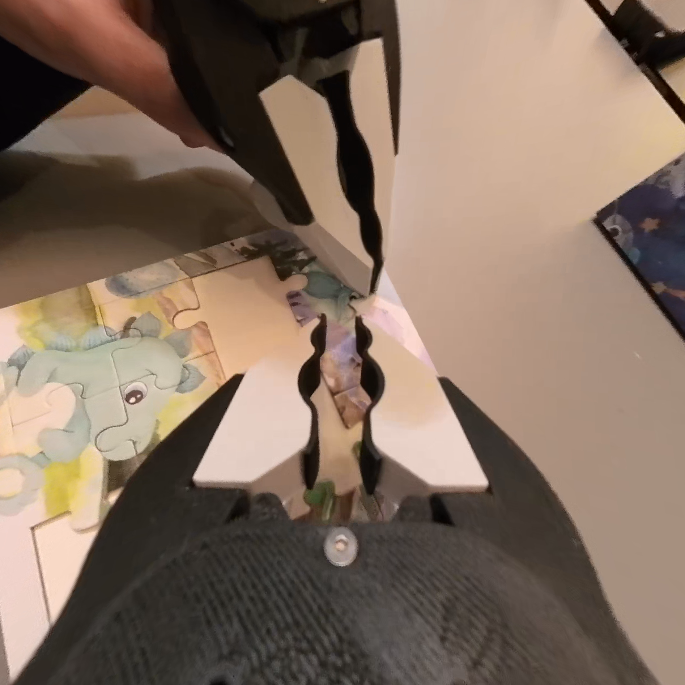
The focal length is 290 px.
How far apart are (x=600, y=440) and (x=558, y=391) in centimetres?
3.4

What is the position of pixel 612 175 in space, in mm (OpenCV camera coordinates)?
(204, -126, 221)

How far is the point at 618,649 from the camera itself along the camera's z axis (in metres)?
0.042

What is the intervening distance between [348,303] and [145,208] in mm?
133

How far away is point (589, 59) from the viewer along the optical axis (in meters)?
0.255

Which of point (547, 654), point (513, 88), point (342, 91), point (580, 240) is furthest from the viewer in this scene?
point (513, 88)

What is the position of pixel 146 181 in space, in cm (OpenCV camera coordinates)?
(-12.0, -9.8, 17.8)

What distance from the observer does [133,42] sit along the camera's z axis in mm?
92

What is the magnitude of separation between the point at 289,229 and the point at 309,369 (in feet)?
0.263

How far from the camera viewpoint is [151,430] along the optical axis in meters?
0.141

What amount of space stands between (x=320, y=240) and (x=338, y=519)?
0.422ft

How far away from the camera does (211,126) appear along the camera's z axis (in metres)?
0.085

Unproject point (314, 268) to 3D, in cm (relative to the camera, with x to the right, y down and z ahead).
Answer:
(-1.7, -4.4, 17.5)

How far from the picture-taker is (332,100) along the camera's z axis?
11.0 cm

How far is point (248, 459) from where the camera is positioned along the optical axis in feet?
0.222

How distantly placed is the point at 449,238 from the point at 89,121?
24.1 centimetres

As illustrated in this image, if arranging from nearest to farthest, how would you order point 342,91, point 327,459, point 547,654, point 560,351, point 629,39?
point 547,654 → point 342,91 → point 327,459 → point 560,351 → point 629,39

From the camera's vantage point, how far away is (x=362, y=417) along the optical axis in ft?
0.504

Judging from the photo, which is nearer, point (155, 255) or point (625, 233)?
point (155, 255)

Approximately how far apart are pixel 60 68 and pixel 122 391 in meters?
0.127

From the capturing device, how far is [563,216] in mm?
206

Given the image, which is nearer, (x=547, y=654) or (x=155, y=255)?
(x=547, y=654)
